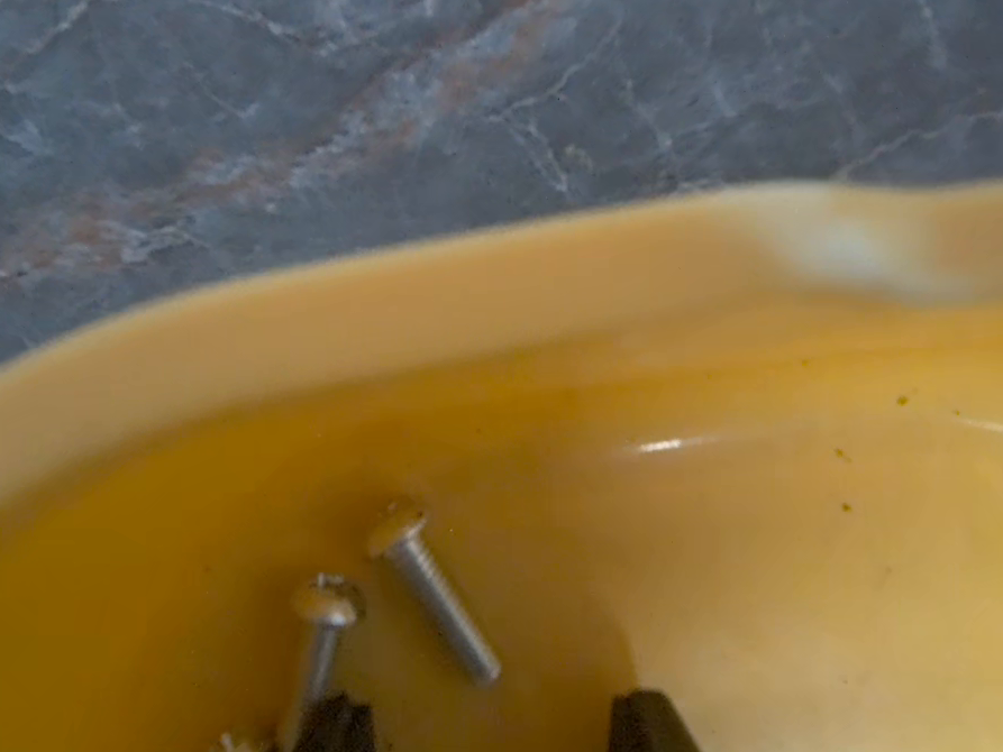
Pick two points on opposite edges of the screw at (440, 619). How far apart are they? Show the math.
Actual span ≈ 2.2 cm
Edges: (387, 515), (470, 678)
Span in pixels = sqrt((470 - 387)^2 + (678 - 515)^2) = 183 px
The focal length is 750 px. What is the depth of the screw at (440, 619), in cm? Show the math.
Distance from the camera = focal length * actual span / span in pixels = 750 * 2.2 / 183 = 9.0 cm
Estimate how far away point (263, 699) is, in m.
0.097
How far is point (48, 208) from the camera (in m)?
0.103
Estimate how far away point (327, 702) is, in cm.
9.5
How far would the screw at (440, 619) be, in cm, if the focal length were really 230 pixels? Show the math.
Distance from the camera = focal length * actual span / span in pixels = 230 * 2.2 / 183 = 2.8 cm
